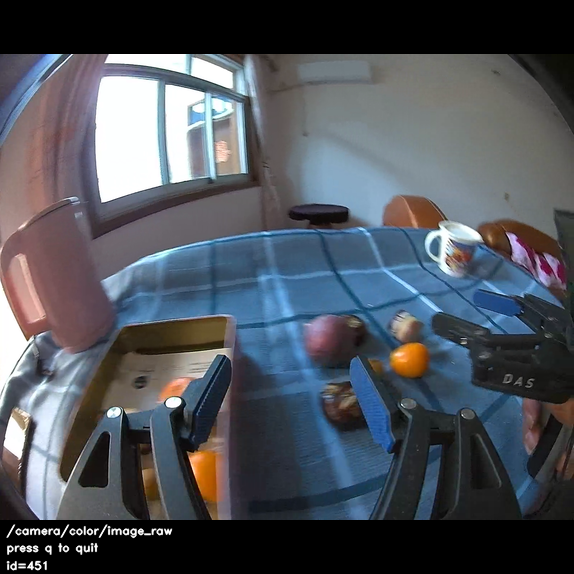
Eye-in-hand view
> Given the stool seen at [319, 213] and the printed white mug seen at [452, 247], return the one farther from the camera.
Probably the stool.
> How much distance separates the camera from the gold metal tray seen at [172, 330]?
Somewhere near 22.0 centimetres.
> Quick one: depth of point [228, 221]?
It's 179.6 centimetres away.
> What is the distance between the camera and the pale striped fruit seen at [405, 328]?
The camera is 21.8 centimetres from the pale striped fruit seen at [405, 328].
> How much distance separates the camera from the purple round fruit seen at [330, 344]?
The depth is 18.7 centimetres.
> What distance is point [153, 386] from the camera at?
It's roughly 18.8 centimetres from the lens.
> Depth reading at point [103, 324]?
I'd say 26.2 centimetres.
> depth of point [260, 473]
Around 12.4 centimetres.
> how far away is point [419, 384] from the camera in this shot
About 17.8 centimetres.
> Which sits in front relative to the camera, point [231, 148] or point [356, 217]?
Point [231, 148] is nearer the lens.
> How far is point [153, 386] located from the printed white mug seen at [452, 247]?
About 53.0 centimetres apart.
